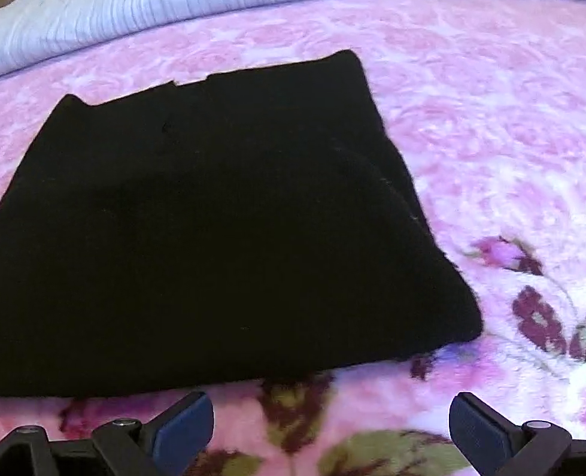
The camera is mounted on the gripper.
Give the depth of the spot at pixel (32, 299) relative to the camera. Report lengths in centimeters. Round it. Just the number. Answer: 29
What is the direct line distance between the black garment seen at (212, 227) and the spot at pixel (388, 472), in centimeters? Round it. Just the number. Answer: 20
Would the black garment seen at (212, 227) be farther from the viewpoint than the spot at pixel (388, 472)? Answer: yes
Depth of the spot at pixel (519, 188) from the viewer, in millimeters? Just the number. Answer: 331
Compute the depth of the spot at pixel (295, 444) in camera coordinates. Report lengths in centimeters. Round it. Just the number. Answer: 21
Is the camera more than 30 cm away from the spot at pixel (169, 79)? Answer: yes
